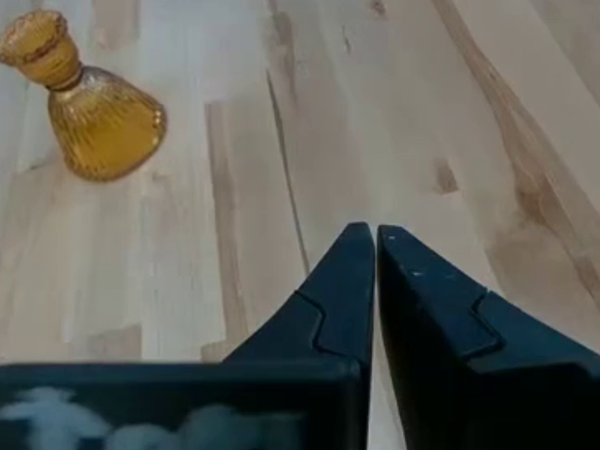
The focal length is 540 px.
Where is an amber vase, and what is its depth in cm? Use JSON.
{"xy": [106, 116], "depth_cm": 31.3}
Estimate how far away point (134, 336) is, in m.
0.269
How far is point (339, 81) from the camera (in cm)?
33.6
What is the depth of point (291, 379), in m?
0.035
